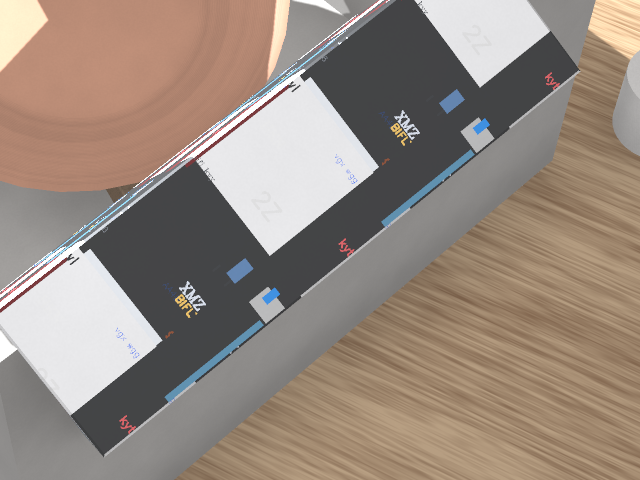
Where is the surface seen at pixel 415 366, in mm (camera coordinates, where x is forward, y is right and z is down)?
(705, 40, 53)

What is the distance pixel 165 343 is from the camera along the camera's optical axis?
0.514 metres

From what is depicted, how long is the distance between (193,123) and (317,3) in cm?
12.2

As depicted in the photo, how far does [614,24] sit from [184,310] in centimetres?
37.7

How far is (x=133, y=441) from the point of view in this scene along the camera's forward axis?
24.21 inches

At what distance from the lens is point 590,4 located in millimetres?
679

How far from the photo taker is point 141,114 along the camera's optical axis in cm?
73.2

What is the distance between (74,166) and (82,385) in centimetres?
22.0

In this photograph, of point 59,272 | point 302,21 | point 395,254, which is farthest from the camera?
point 302,21

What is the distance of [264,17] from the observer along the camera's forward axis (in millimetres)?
739

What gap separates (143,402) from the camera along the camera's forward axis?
1.679ft

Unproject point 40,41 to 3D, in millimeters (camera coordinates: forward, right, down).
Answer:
(743, -123, -88)

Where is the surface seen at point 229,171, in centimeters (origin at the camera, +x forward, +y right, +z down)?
(51.9, -2.8, -2.1)

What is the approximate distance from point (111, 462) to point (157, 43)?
0.215 m

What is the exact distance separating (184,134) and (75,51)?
6.7cm

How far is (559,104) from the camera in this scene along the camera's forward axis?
2.389 feet

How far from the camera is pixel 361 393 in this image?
0.696 metres

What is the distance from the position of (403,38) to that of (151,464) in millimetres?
206

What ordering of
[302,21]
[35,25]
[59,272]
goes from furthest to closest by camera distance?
[302,21] → [35,25] → [59,272]

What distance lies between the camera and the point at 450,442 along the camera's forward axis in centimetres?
68.5

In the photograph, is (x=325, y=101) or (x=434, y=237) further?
(x=434, y=237)

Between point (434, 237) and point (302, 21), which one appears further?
point (302, 21)
